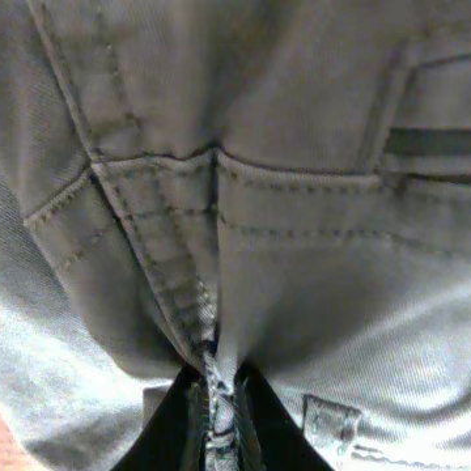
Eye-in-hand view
Prompt: Determine the axial distance between the fingertips and the grey cloth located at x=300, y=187. Report lengths in mm.
Response: 12 millimeters forward.

Prompt: The grey cloth relative to the end effector axis, up/down, as seen from the wrist camera in mm?
Response: A correction of 43 millimeters up.

Prompt: sideways offset the grey cloth vs gripper
Report lengths in mm.
Response: 17 millimeters right, more or less.

